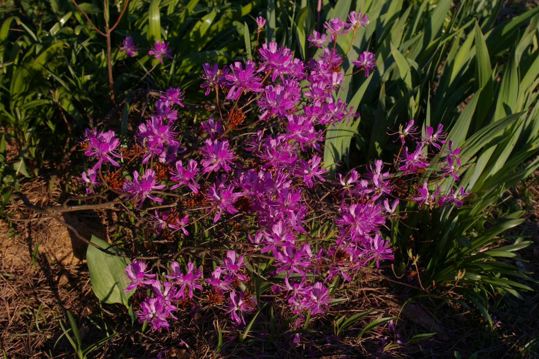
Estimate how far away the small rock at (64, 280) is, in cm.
121.1
